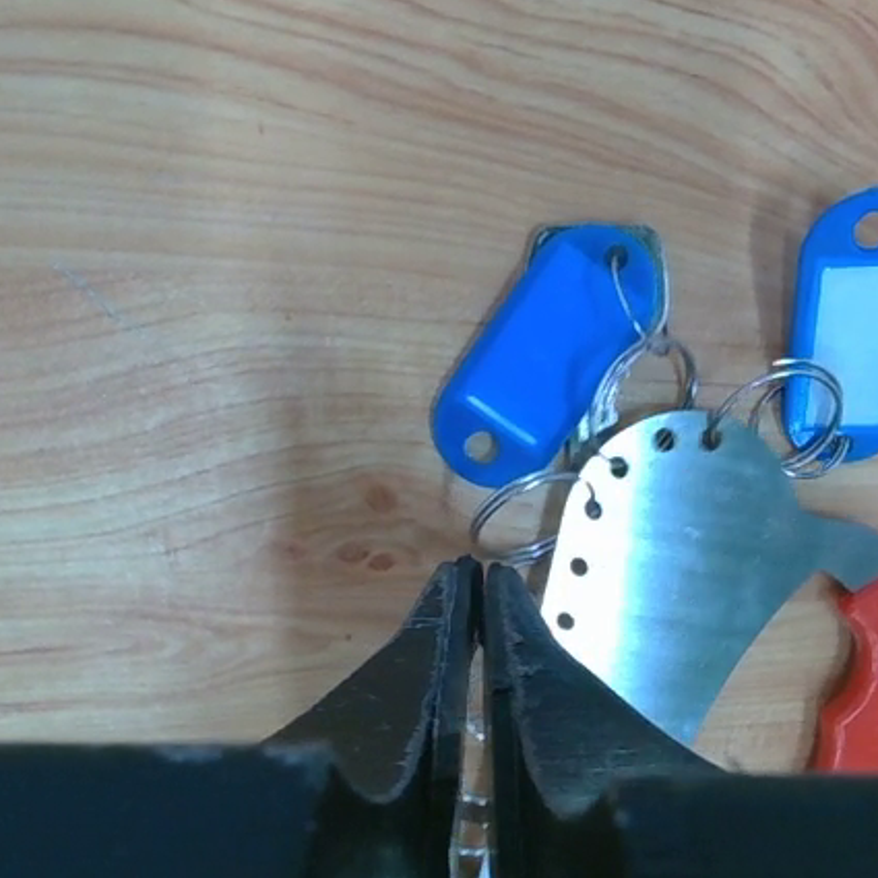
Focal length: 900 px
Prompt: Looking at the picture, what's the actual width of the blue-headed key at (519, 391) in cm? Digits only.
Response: 2.1

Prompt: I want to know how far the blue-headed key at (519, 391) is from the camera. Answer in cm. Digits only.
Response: 15.0

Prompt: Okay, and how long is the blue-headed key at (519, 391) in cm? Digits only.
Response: 5.0

